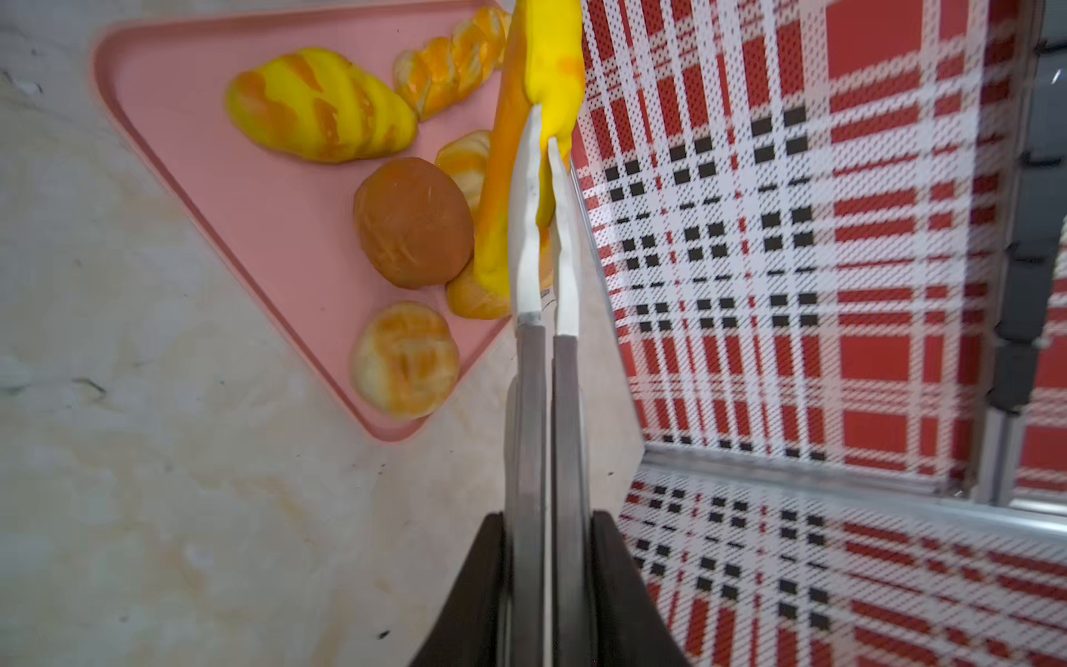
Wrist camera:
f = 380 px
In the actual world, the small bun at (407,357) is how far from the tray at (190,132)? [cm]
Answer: ~16.4 cm.
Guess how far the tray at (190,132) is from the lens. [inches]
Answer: ~8.1 in.
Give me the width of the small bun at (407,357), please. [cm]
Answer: ~7.3 cm.
